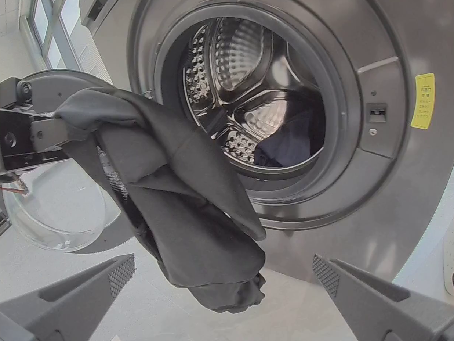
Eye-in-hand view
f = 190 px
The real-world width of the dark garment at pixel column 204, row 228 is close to 9.8 centimeters.
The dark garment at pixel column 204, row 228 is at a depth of 19.9 centimeters.
